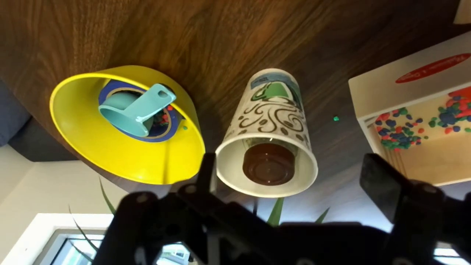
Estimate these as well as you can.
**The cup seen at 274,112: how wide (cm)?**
7.8 cm

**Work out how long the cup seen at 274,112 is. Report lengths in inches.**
4.6 in

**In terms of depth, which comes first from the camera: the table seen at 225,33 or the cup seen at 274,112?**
The cup

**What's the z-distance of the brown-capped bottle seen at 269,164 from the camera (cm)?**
22.0 cm

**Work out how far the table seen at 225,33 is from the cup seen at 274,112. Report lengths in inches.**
4.0 in

